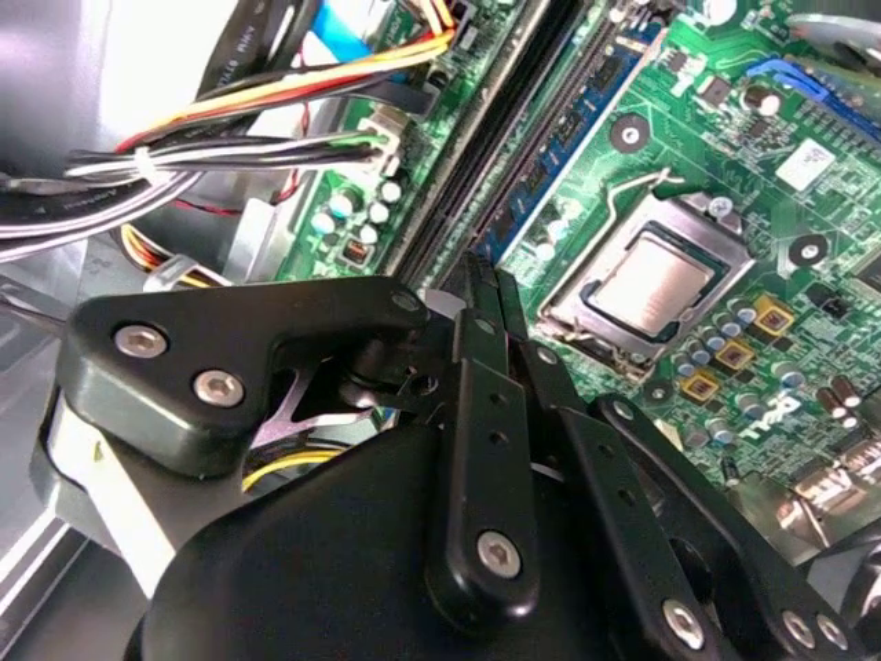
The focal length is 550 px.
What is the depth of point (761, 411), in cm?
21.5
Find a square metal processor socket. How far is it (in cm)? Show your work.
Pixel: (655, 282)
Edge pixels: (622, 323), (681, 252)
Size in the image = √((681 - 622)² + (323 - 252)²) = 92 px
Actual size ≈ 3.2 cm
Depth = focal length × actual size / size in the image = 550 × 3.2 / 92 = 19.1 cm
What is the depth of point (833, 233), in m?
0.178
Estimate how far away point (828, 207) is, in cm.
17.4
